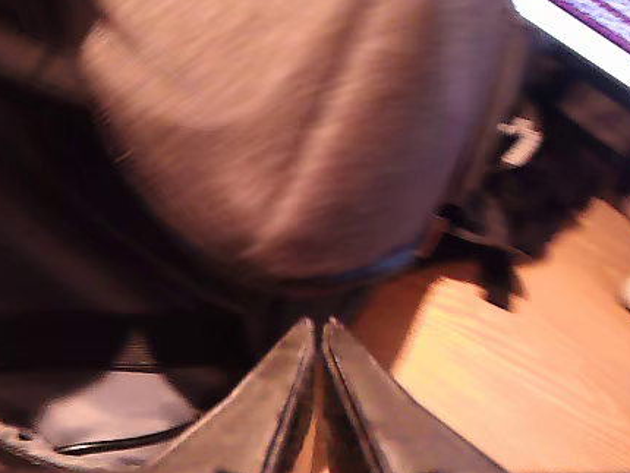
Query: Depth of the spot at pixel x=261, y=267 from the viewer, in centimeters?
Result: 21.5 cm
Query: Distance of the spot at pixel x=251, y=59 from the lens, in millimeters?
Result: 200 mm
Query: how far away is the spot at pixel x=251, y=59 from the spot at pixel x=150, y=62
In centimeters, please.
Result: 3.0 cm
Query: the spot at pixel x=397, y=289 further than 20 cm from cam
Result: yes
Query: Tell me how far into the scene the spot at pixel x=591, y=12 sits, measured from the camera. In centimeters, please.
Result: 53.2 cm
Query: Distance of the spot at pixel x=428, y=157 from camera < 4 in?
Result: no
